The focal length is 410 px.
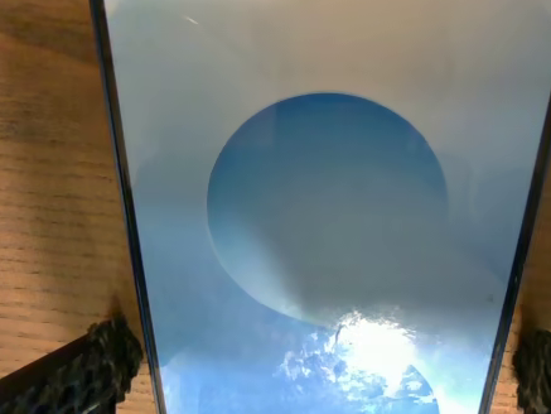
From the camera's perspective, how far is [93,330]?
9.3cm

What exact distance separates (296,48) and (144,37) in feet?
0.079

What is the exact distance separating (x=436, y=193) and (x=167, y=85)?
5.0 cm

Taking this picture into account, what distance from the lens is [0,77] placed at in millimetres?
80

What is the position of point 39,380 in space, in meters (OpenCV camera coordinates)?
(-0.039, 0.029, 0.073)

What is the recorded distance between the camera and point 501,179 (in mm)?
69

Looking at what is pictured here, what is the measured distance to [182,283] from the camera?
0.273ft

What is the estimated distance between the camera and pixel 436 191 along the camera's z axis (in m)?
0.070

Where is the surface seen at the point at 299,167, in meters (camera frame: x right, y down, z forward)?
(0.004, -0.007, 0.072)

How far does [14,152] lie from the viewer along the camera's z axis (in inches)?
3.36

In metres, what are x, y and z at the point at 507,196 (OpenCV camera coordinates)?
(0.042, -0.002, 0.070)

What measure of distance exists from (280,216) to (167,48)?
1.31 inches

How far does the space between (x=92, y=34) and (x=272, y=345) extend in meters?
0.067

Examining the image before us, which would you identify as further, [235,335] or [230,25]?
[235,335]

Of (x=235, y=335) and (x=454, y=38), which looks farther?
(x=235, y=335)

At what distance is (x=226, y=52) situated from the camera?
0.066m

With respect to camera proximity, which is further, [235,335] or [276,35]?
[235,335]

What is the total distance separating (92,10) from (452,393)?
10.2cm

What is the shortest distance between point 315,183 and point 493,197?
0.032 m

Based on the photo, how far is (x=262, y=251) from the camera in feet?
0.257

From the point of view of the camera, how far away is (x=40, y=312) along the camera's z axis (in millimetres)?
99
